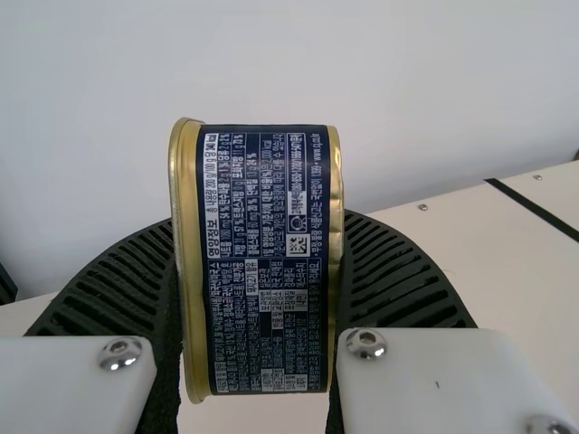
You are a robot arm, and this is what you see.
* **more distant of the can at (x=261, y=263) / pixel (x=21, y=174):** pixel (x=21, y=174)
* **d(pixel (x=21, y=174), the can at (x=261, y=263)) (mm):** 400
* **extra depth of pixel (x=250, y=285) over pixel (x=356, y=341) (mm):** 34
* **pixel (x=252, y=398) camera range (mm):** 321
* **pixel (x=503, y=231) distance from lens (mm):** 510
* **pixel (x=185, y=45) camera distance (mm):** 378
